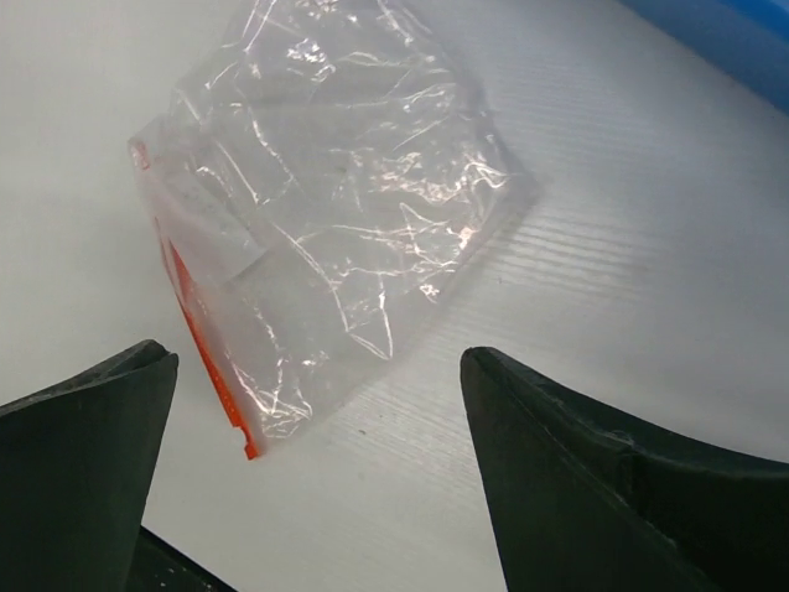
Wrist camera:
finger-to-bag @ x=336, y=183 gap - 22.5 cm
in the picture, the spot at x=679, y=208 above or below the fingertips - above
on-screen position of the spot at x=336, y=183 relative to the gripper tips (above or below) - above
